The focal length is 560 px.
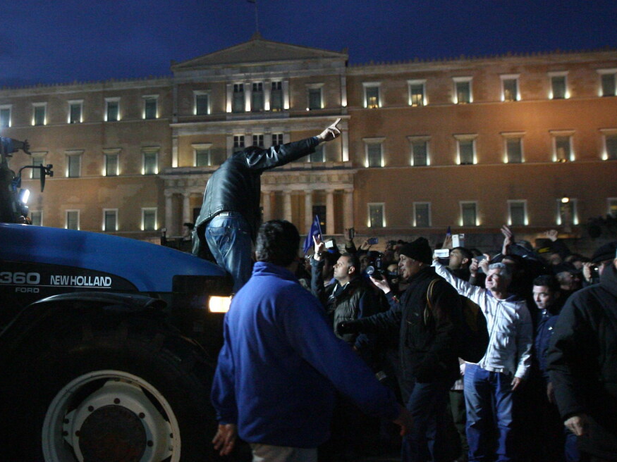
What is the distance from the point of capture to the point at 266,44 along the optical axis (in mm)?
42729

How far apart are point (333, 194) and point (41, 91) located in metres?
25.3

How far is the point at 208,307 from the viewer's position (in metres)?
3.57

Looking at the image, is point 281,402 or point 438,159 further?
point 438,159

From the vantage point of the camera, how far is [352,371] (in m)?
2.40

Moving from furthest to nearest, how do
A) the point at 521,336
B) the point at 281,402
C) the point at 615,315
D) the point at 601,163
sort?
the point at 601,163 → the point at 521,336 → the point at 615,315 → the point at 281,402

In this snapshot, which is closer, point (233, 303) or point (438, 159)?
point (233, 303)

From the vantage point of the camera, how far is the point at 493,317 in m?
5.27

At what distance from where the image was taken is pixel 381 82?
42131mm

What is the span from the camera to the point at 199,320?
3.57 m

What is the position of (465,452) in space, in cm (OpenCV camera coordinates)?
(155, 218, 557)

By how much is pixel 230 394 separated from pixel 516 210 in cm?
4077

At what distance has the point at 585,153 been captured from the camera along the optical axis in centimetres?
4029

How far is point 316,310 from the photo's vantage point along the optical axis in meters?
2.50

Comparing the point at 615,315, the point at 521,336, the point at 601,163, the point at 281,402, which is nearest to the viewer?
the point at 281,402

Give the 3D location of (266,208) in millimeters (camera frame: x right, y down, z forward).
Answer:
(-3024, -1617, 41043)

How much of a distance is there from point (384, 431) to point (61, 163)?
146 ft

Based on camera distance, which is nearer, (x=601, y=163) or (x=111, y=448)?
(x=111, y=448)

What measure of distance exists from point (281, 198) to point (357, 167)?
609cm

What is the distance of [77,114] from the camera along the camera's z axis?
4525cm

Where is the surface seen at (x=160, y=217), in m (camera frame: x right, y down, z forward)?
(-11.20, -1.04, 42.64)

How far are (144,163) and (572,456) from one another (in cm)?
4263

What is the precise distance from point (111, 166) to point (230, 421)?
4466 centimetres
